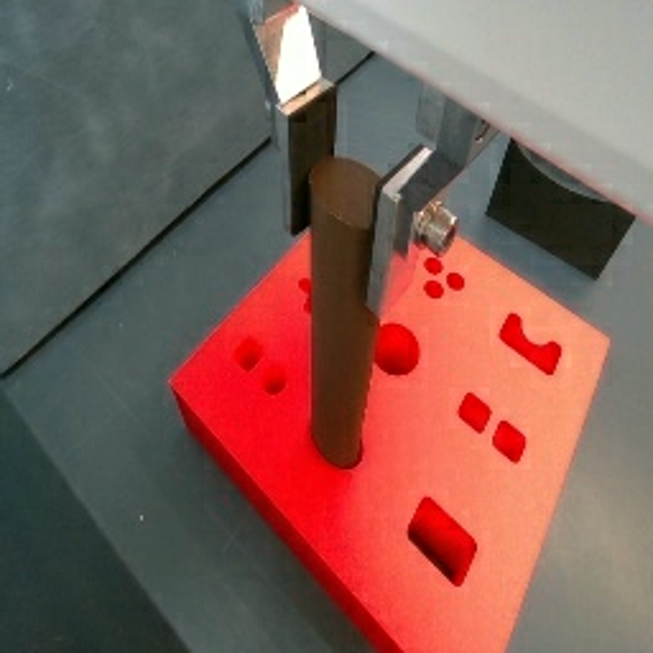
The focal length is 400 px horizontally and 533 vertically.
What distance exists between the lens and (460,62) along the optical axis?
6.6 cm

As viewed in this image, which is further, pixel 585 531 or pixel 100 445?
pixel 100 445

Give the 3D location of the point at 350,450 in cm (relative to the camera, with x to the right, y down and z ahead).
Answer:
(1.9, 5.3, 23.5)

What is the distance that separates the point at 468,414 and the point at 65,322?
34.5 centimetres

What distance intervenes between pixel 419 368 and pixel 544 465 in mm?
89

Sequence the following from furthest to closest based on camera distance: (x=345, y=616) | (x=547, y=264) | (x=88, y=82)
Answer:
(x=547, y=264), (x=88, y=82), (x=345, y=616)

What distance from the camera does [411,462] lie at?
0.812ft

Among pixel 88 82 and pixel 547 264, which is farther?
pixel 547 264

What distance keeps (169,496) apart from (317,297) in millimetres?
187

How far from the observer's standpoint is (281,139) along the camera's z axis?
137mm

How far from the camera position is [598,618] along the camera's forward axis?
251 mm

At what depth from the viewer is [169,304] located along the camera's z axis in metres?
0.37

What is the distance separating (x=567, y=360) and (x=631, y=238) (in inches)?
8.70

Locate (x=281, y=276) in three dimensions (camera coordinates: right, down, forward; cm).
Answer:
(-2.9, -3.1, 31.7)

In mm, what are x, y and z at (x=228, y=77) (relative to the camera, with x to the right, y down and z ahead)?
(-102, -213, 447)

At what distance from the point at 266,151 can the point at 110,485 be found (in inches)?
12.74

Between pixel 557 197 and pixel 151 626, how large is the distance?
1.379 ft

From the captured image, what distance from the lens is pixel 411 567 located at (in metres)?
0.22

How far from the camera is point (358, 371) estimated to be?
0.623 feet

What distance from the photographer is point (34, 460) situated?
27.4cm

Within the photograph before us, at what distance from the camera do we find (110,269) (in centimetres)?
37.2

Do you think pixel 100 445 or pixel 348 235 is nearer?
pixel 348 235

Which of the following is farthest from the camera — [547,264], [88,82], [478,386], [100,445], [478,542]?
[547,264]
